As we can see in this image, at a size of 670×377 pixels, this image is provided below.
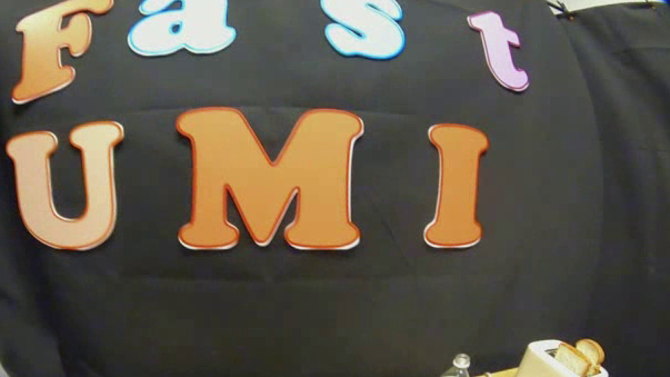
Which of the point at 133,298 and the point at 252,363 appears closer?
the point at 133,298

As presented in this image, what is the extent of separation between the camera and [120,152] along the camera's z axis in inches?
25.32

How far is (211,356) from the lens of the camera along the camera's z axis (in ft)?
2.258

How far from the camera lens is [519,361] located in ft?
2.868

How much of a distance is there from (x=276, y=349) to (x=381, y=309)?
0.264 metres

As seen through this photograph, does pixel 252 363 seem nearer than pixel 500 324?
Yes

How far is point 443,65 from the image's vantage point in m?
0.796

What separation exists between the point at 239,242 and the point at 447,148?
0.522 meters

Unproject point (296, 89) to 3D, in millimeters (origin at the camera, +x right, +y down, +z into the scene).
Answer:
(-68, -235, 718)

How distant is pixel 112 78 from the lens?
637 mm

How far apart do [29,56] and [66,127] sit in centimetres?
27.6

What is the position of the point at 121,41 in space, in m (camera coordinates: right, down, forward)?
(-0.433, -0.408, 0.640)

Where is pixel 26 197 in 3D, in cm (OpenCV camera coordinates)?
(-71.2, -1.6, 60.8)

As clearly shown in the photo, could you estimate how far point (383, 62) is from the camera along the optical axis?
761mm

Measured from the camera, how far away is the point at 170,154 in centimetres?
66.5

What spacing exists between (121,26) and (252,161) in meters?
0.487

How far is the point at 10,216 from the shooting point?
622 millimetres

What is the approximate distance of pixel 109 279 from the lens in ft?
2.107

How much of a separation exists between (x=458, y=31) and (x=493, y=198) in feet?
1.575

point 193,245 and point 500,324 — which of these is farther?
point 500,324

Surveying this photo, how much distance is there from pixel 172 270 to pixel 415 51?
792 mm
